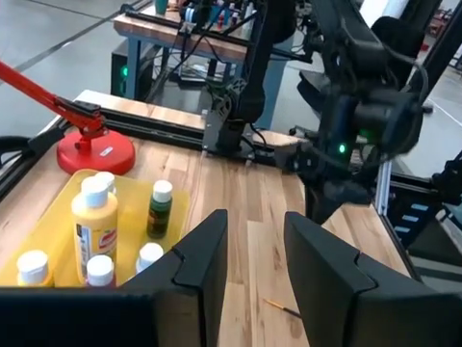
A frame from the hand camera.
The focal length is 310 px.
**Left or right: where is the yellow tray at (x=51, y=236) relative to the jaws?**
Left.

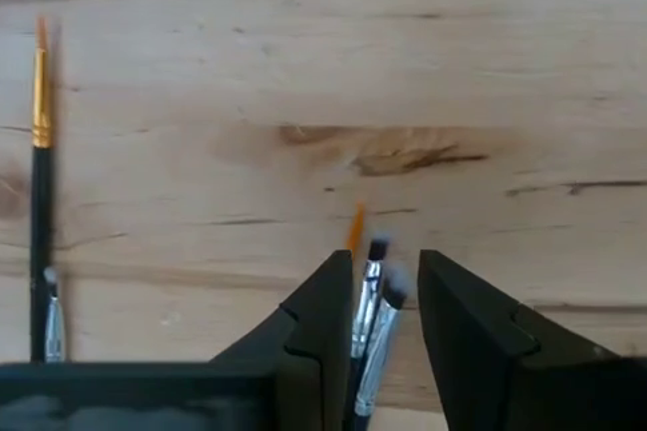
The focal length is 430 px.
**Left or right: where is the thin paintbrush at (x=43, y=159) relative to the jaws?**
Left.

